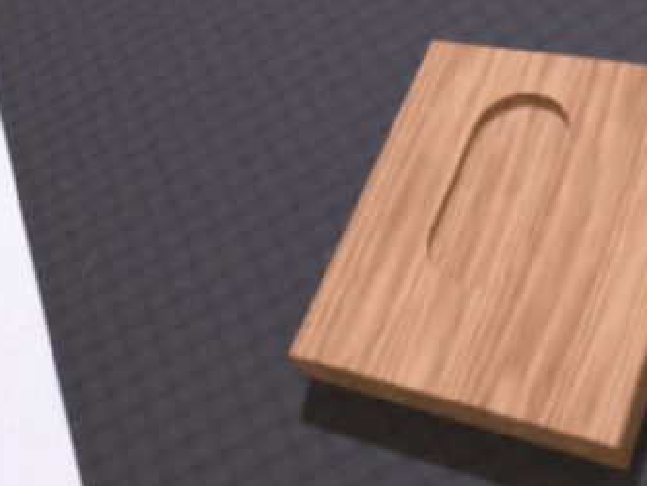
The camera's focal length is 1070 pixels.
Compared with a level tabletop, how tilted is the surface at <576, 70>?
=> 0°
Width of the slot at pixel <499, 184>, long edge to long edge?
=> 3 centimetres
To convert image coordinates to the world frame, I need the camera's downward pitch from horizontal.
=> 53°
